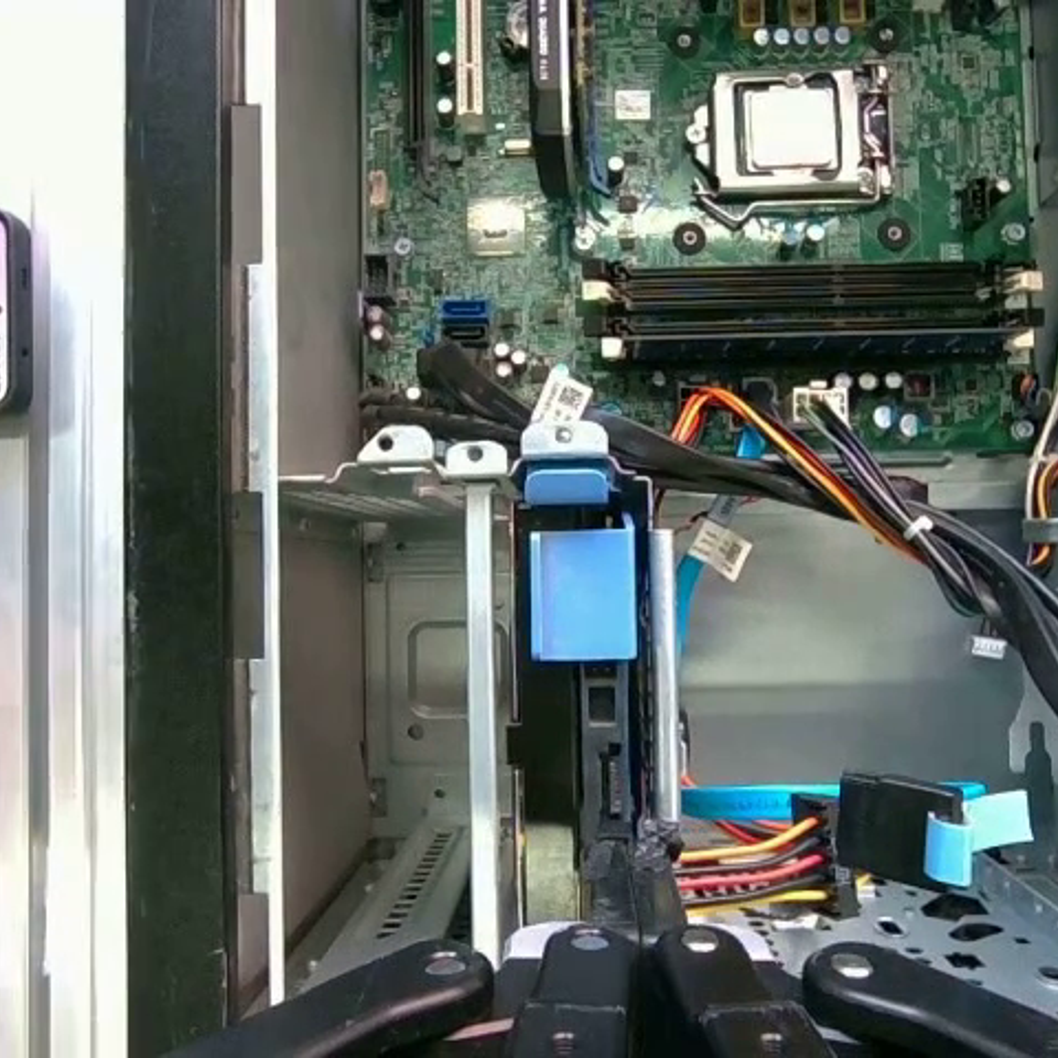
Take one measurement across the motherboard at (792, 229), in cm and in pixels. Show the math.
Actual size ≈ 24.3 cm
Endpoints: (366, 229), (1030, 229)
Size in the image = 1030 − 366 = 664 px
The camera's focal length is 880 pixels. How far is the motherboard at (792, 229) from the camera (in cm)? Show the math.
Distance = focal length × actual size / size in the image = 880 × 24.3 / 664 = 32.2 cm
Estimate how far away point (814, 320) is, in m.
0.310
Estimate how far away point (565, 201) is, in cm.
32.0
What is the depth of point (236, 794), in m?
0.162
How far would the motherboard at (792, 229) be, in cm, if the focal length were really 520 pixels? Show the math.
Distance = focal length × actual size / size in the image = 520 × 24.3 / 664 = 19.0 cm
